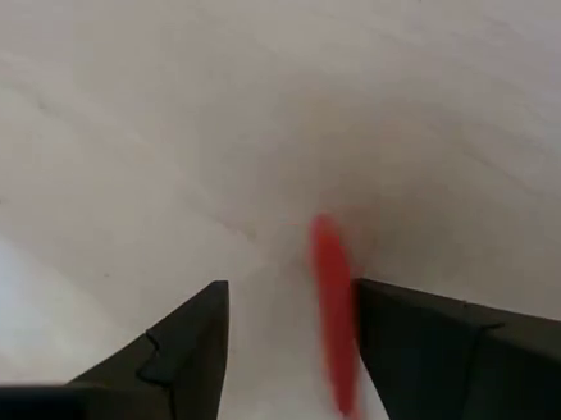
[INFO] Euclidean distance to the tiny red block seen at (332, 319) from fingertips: 1 cm
